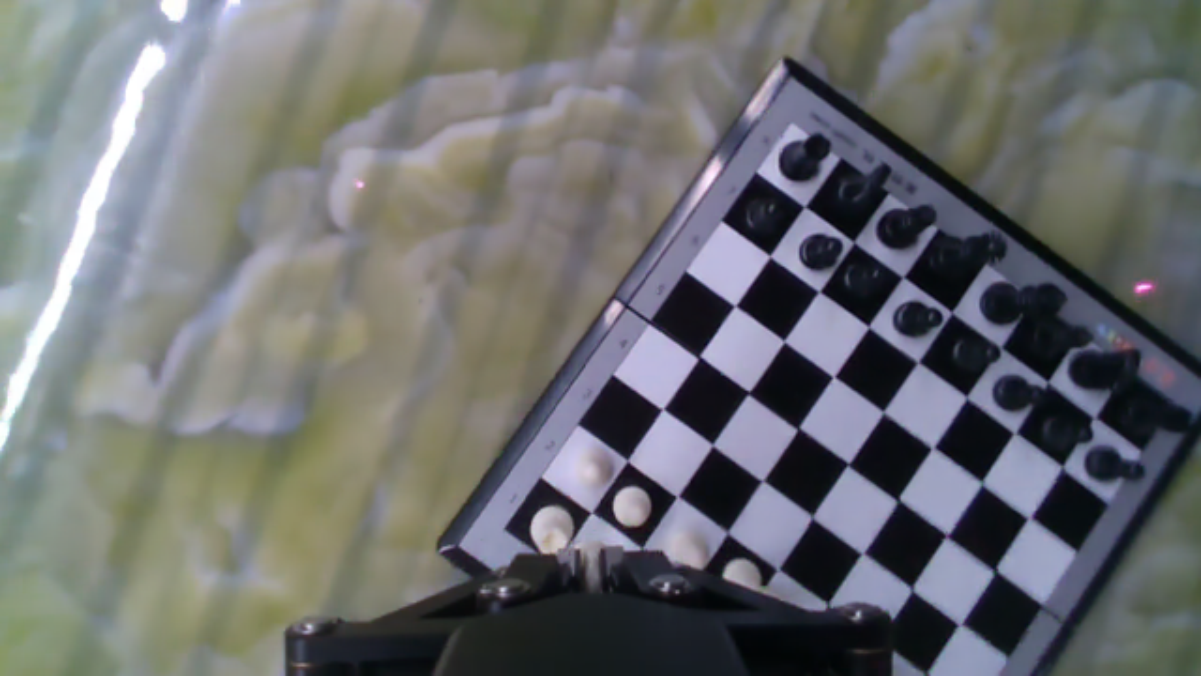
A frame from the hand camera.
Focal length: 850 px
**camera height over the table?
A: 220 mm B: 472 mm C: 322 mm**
C

